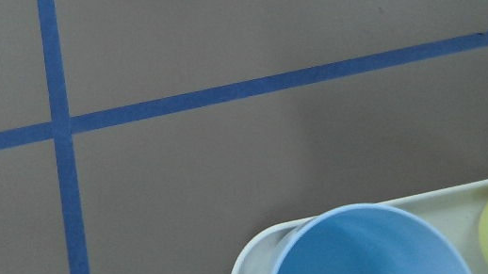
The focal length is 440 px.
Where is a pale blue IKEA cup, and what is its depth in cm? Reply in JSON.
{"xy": [357, 251], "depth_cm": 23.4}
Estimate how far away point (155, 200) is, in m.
0.24
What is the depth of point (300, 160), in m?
0.25
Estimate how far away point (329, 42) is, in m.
0.27
